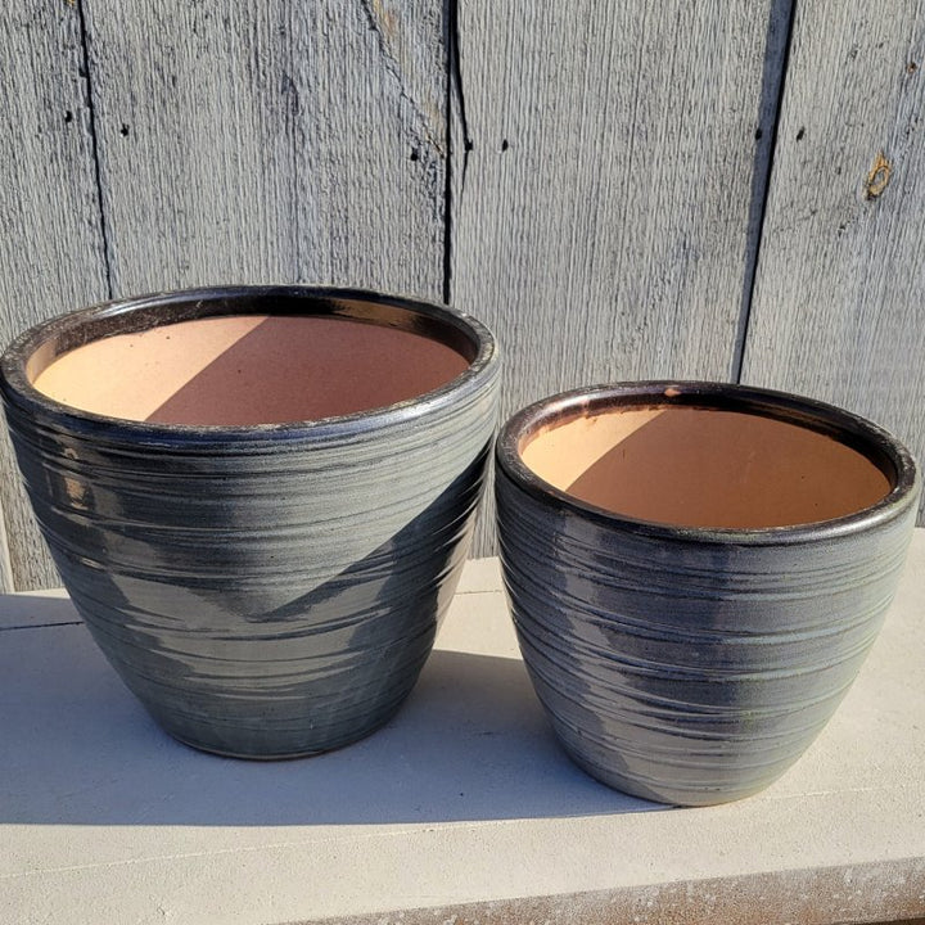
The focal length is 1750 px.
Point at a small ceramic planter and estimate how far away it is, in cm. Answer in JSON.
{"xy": [696, 576], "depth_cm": 94.0}
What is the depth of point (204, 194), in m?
1.197
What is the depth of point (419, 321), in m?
1.132
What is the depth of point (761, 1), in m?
1.196
